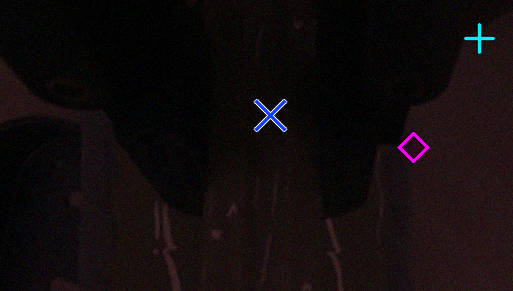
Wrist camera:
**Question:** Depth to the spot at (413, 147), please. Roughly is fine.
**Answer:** ~0.24 m

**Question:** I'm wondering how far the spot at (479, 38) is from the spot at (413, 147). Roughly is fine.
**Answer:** ~0.06 m

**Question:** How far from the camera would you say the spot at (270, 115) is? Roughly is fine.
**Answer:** ~0.09 m

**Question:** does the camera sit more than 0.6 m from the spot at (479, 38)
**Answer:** no

